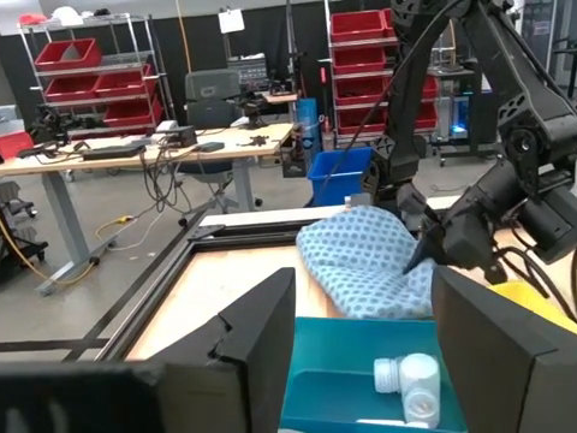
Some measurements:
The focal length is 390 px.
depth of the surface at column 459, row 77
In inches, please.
146
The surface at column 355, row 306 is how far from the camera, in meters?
0.47
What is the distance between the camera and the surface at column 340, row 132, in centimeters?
404
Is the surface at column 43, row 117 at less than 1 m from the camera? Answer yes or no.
no
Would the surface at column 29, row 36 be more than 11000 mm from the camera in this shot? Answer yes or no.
no
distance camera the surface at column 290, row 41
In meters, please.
4.19
